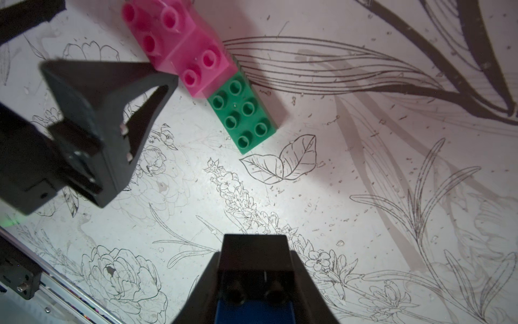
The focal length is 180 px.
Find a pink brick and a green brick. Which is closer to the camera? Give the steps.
Pink brick: at (182, 46), depth ~ 9.4 cm
Green brick: at (236, 104), depth ~ 13.2 cm
Compare the depths: 9.4 < 13.2
Closer to the camera: pink brick
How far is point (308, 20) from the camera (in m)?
0.13
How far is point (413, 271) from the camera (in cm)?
15.5
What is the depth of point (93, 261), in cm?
24.3
